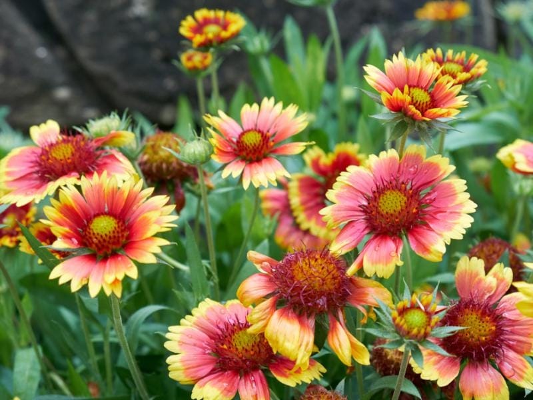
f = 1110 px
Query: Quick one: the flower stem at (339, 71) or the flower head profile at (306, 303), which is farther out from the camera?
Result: the flower stem
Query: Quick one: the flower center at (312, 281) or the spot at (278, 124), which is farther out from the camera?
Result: the spot at (278, 124)
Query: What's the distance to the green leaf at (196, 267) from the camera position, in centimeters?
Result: 57.4 centimeters
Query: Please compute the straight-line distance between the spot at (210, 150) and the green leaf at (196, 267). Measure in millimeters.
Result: 61 millimeters
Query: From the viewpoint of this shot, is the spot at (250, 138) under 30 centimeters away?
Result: no
